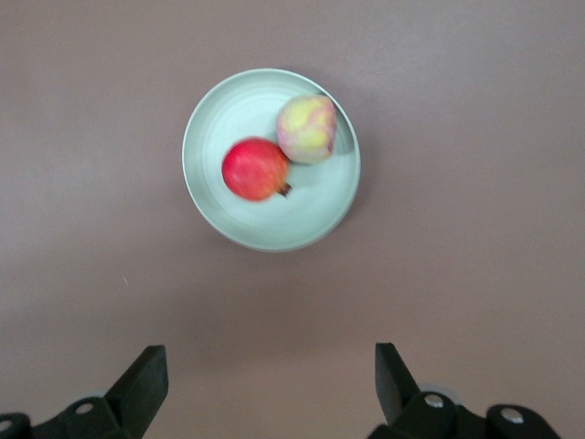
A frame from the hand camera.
Q: Robot self-check: advance 80 cm in gripper direction; still short of the green plate at 274,224? (yes/no)
A: no
Q: Given the wrist camera frame, should the end effector be moved up or down to point directly at the green plate at 274,224?
A: up
